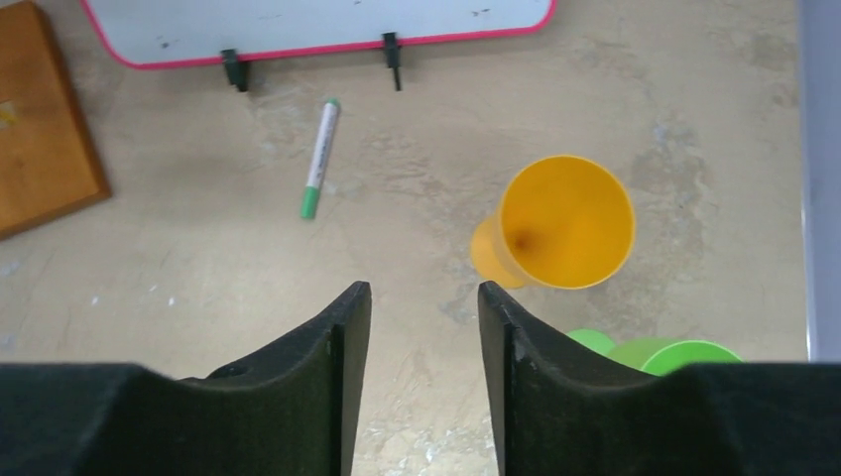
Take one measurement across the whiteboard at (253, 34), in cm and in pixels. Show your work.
Actual span ≈ 38.4 cm
Opposite edges: (99, 34), (517, 34)
Span in the image = 517 - 99 = 418 px
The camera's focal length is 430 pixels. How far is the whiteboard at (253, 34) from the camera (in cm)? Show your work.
Distance from the camera = focal length · actual span / span in the image = 430 · 38.4 / 418 = 39.5 cm
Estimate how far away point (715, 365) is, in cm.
3.4
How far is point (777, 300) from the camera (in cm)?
42.8
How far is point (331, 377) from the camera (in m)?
0.086
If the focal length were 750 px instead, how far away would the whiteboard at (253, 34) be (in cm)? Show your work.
Distance from the camera = focal length · actual span / span in the image = 750 · 38.4 / 418 = 68.9 cm
